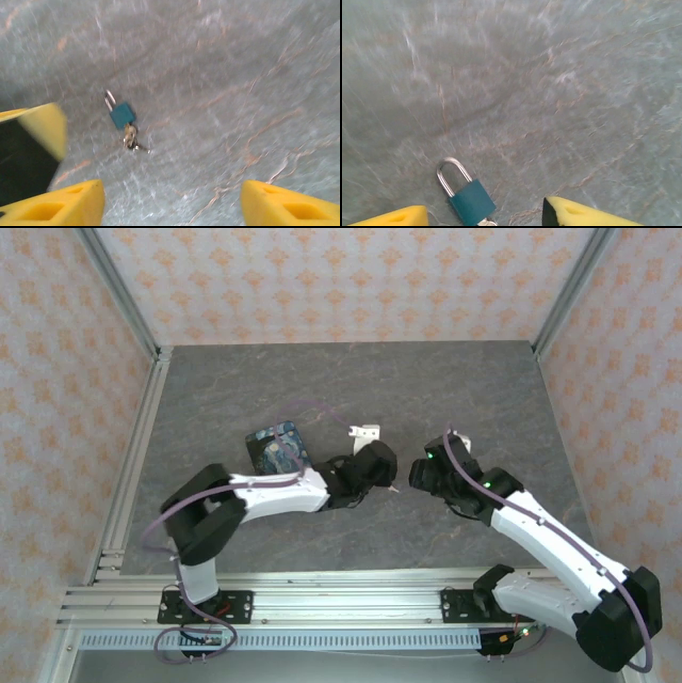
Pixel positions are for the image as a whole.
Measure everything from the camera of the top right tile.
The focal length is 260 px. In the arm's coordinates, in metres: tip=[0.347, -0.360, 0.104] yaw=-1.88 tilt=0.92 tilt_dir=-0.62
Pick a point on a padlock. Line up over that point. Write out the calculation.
Padlock: at (471, 203)
Spot straight below the gripper: (435, 219)
Gap right in the image ≈ 0.022 m
Gap up in the image ≈ 0.010 m
Image right, in the arm's axes = (cos(yaw), sin(yaw)) = (cos(-1.88), sin(-1.88)) = (-0.304, -0.953)
Image up, in the arm's axes = (-sin(yaw), cos(yaw)) = (0.953, -0.304)
Move = gap right × image right + gap up × image up = 0.022 × (-0.304, -0.953) + 0.010 × (0.953, -0.304) = (0.003, -0.024) m
Target = tip + move = (0.347, -0.360) + (0.003, -0.024) = (0.350, -0.384) m
Distance to move = √(0.003² + (-0.024)²) = 0.024 m
Lined up before the move (within 0.02 m)? 0.024 ≥ 0.02, so no
